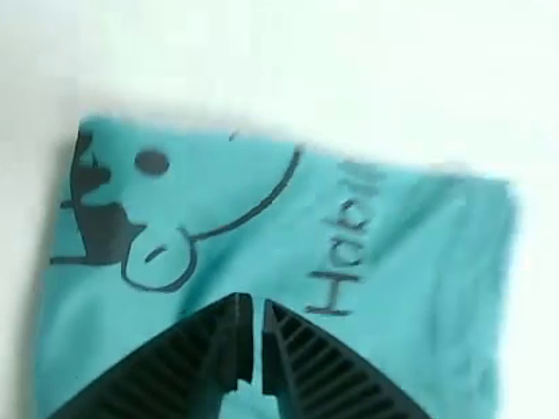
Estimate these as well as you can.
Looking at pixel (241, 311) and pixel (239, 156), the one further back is pixel (239, 156).
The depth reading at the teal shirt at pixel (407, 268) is 23 centimeters.
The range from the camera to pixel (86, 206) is 21 centimeters.
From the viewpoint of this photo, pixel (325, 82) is 25 centimeters away.
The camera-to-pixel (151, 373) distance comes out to 11 centimeters.
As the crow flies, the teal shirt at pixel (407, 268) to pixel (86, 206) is 12 centimeters.
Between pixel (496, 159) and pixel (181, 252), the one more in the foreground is pixel (181, 252).
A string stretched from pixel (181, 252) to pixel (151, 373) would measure 11 centimeters.
